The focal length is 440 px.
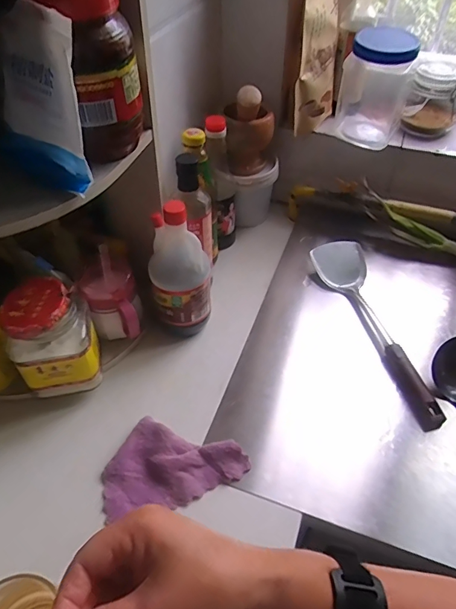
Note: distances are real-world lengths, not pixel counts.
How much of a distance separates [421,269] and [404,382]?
0.843 ft

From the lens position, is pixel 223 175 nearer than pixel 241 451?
No

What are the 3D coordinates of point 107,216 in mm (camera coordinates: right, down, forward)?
(-179, -131, 660)

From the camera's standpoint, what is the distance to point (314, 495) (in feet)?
1.749

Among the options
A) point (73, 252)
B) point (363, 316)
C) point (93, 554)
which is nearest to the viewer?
point (93, 554)

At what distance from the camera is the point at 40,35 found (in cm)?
37.6

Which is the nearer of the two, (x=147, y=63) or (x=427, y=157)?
(x=147, y=63)

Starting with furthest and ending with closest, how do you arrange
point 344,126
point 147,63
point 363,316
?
point 344,126
point 363,316
point 147,63

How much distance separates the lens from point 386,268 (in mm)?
796

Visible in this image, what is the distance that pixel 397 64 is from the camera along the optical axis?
26.65 inches

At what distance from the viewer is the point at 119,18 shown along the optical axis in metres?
0.413

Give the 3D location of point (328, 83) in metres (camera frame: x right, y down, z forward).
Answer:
(0.175, -0.385, 0.773)

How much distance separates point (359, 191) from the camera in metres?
0.797

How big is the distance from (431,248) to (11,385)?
722mm

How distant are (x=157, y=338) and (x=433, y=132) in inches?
23.85

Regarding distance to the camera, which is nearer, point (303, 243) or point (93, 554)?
point (93, 554)

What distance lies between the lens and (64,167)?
1.422ft

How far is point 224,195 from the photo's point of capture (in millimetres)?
790

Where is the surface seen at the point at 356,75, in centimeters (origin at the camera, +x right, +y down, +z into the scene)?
(21.9, -39.2, 76.0)

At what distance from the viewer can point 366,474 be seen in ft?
1.815

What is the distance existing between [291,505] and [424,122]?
681mm

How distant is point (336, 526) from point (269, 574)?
288 millimetres

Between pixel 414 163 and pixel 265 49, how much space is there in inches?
12.85
